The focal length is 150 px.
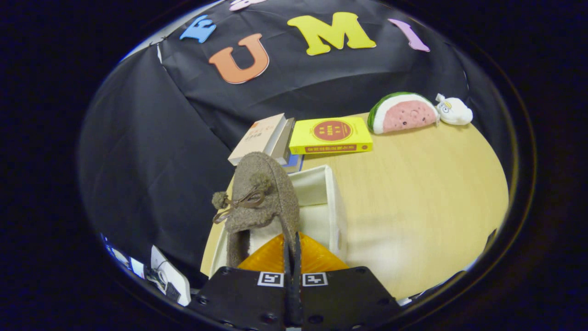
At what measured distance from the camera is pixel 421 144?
1.225ft

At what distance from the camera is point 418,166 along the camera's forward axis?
0.33 metres

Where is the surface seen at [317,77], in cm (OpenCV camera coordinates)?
(9.6, -51.9, 59.9)

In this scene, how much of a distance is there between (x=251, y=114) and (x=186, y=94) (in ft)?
1.76

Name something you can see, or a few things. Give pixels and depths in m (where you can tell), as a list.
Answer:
- bench (413, 193): 0.285 m
- yellow book (330, 135): 0.474 m
- watermelon plush (404, 112): 0.379 m
- white storage box (333, 202): 0.185 m
- brown fuzzy shoe (262, 193)
- beige book (259, 135): 0.522 m

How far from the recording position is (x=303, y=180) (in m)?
0.27

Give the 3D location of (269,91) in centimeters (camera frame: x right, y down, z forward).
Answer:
(-15.2, -47.1, 68.3)

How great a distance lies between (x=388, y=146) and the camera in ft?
1.40

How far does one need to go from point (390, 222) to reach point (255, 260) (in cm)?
30.4

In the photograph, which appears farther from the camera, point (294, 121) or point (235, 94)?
point (235, 94)

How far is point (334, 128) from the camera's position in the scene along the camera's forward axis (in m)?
0.50

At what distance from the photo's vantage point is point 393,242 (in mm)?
226

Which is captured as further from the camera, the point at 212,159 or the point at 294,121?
the point at 212,159

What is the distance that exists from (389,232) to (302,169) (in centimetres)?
34.3

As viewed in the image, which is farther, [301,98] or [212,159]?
[212,159]

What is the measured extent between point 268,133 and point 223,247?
436 mm

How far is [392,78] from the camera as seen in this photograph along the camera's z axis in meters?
0.51

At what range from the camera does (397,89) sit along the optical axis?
0.55 m
